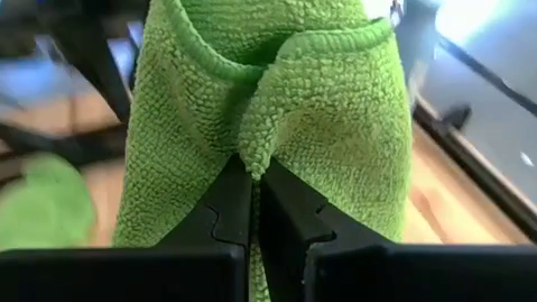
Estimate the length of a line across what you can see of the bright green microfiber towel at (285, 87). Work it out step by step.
Physical size ≈ 8.2 cm
Edges: (132, 91), (404, 85)
Apparent size = √((404 − 132)² + (91 − 85)²) = 272 px
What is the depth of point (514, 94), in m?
1.86
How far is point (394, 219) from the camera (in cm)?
12.2
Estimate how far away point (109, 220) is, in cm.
48.2
